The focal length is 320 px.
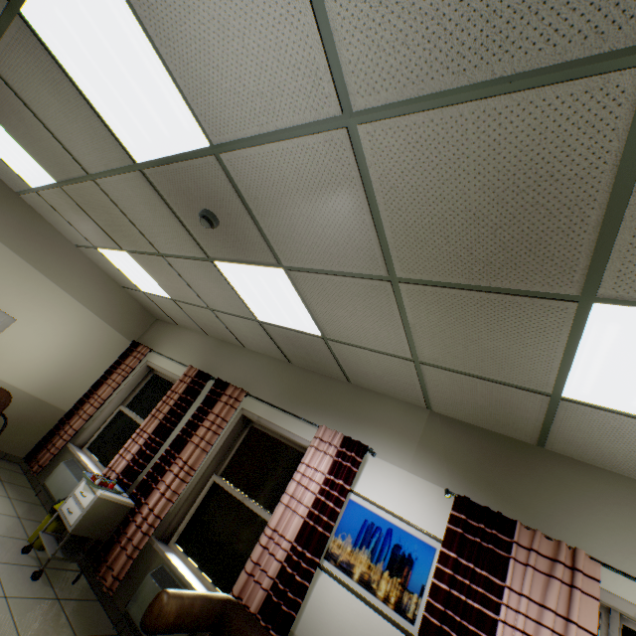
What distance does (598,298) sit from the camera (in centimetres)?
152

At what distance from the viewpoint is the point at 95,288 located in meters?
5.88

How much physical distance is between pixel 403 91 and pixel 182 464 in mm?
4357

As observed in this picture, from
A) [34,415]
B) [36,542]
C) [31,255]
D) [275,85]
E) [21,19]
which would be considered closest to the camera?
[275,85]

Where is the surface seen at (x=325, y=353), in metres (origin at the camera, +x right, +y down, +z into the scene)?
(0.09, 0.41, 3.69)

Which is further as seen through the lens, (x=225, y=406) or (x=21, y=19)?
(x=225, y=406)

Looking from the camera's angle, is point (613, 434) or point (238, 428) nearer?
point (613, 434)

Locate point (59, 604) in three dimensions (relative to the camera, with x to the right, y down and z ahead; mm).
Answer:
(-2487, 2754, 3055)

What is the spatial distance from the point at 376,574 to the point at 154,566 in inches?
96.9

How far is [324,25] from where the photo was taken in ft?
3.98

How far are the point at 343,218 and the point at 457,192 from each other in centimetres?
67

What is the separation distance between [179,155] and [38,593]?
4204mm

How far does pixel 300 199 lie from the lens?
77.4 inches

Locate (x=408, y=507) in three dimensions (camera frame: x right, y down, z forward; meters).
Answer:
(0.85, 1.77, 2.98)

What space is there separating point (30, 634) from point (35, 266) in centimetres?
481

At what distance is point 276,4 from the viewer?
122 centimetres

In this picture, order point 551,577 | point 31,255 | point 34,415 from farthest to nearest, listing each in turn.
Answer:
point 34,415 → point 31,255 → point 551,577

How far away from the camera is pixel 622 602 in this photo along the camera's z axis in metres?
2.16

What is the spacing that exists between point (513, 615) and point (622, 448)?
55.6 inches

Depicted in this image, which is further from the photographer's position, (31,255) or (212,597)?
(31,255)

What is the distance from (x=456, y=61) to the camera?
1.09m

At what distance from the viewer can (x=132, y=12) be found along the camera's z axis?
1567 mm

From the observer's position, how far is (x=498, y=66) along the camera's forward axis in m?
1.05
